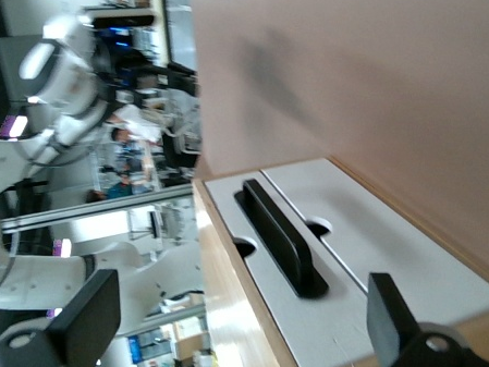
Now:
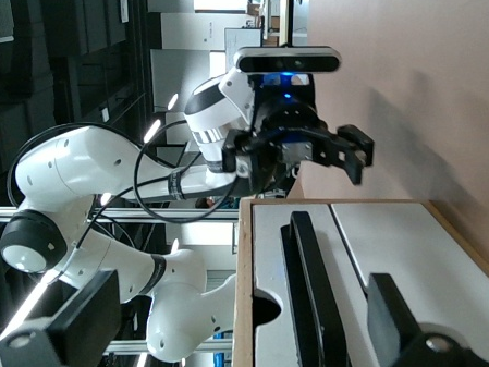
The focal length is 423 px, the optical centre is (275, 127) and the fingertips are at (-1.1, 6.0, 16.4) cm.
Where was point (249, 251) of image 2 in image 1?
[217, 214]
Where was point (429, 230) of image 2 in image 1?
[337, 177]
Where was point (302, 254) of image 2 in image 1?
[263, 206]
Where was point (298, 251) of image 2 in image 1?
[258, 205]
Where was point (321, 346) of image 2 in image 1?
[296, 253]
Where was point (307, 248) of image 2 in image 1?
[266, 202]
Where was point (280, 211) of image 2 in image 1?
[227, 183]
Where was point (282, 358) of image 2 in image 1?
[269, 271]
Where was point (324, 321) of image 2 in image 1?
[294, 240]
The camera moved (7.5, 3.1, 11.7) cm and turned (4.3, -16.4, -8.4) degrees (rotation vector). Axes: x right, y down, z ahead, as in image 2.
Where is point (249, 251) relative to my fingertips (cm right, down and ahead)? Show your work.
In image 1: (217, 214)
Lens distortion: small
Corrected for the turn = (217, 214) rotated by (-4.3, 16.4, 8.4) degrees = (324, 247)
Disparity in x = 324 - 249 = 75 px
Pixels from centre = 324 - 275 = 49 px
Depth = (focal length * move right - pixels from centre * move ahead) / disparity = (423 * 7.5 - 49 * 11.7) / 75 = (3172.5 - 573.3) / 75 = 2599.2 / 75 = 34.7 cm
Right of the camera = (x - centre x) * depth / focal length = (249 - 275) * 34.7 / 423 = -2.1 cm
Down from the camera = (y - centre y) * depth / focal length = (251 - 127) * 34.7 / 423 = 10.2 cm
From the fingertips = (right, down, depth) - fingertips = (-2.1, 10.2, 34.7) - (-1.1, 6.0, 16.4) = (-1.0, 4.2, 18.3) cm
Between the fingers? no
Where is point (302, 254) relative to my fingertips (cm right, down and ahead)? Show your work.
In image 1: (263, 206)
Lens distortion: small
Corrected for the turn = (263, 206) rotated by (-4.3, 16.4, 8.4) degrees = (372, 249)
Disparity in x = 372 - 302 = 70 px
Pixels from centre = 372 - 275 = 97 px
Depth = (focal length * move right - pixels from centre * move ahead) / disparity = (423 * 7.5 - 97 * 11.7) / 70 = (3172.5 - 1134.9) / 70 = 2037.6 / 70 = 29.1 cm
Right of the camera = (x - centre x) * depth / focal length = (302 - 275) * 29.1 / 423 = 1.9 cm
Down from the camera = (y - centre y) * depth / focal length = (254 - 127) * 29.1 / 423 = 8.7 cm
From the fingertips = (right, down, depth) - fingertips = (1.9, 8.7, 29.1) - (-1.1, 6.0, 16.4) = (3.0, 2.7, 12.7) cm
Between the fingers? no
